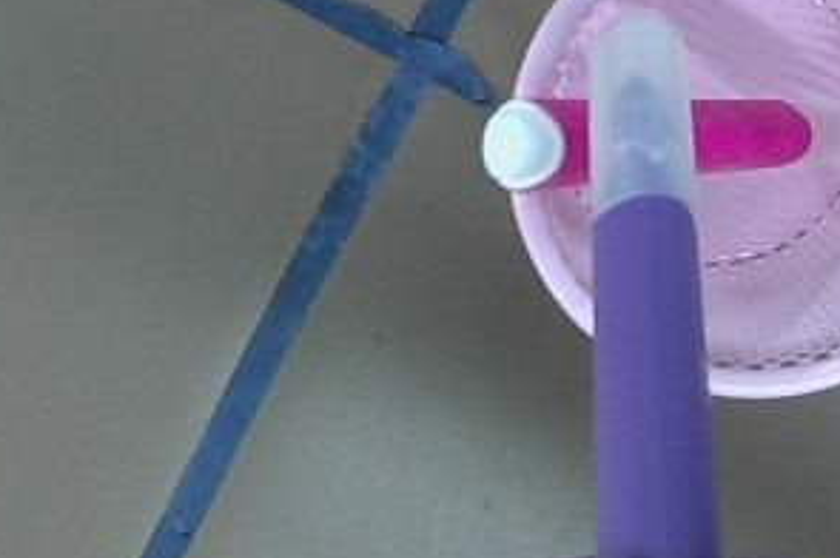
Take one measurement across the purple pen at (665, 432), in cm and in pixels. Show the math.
Physical size ~ 1.4 cm
Edge pixels: (596, 437), (707, 429)
Apparent size = sqrt((707 - 596)**2 + (437 - 429)**2) = 111 px
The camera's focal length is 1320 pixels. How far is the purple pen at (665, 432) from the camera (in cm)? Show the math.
Distance = focal length * physical size / apparent size = 1320 * 1.4 / 111 = 16.6 cm
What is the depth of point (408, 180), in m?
0.322
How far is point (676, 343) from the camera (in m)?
0.174
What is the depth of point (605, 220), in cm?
18.9
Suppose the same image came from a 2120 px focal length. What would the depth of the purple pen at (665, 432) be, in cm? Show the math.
Distance = focal length * physical size / apparent size = 2120 * 1.4 / 111 = 26.7 cm
